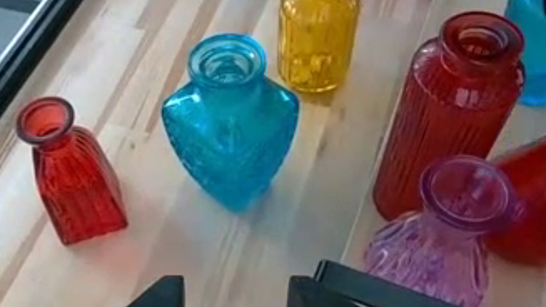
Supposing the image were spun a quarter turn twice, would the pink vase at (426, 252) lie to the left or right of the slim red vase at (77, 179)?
left

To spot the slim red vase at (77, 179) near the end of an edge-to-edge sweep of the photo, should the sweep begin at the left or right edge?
right

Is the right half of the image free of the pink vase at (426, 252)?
no

